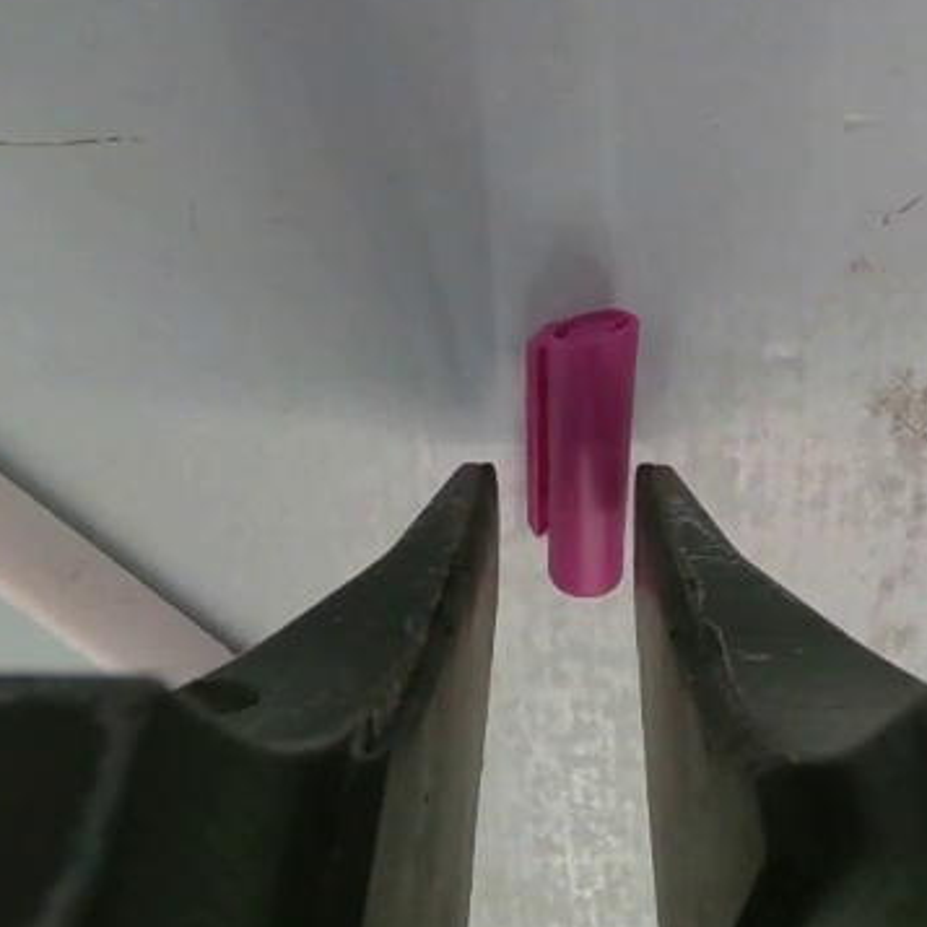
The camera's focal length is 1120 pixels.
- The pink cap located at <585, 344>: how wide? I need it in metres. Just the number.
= 0.014
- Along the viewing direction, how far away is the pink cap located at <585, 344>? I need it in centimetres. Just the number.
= 14.6
